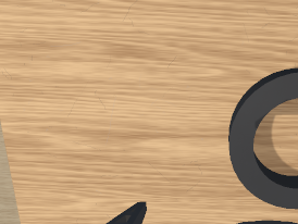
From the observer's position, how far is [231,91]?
0.816ft

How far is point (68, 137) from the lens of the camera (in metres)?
0.293

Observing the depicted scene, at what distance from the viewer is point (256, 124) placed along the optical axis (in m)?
0.227

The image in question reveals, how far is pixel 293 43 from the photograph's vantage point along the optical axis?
0.747 ft

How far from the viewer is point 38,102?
11.45 inches

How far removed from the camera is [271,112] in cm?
24.5

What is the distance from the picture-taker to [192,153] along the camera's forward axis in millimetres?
270

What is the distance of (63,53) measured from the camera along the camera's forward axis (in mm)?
274

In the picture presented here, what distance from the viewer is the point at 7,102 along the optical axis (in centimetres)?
29.7
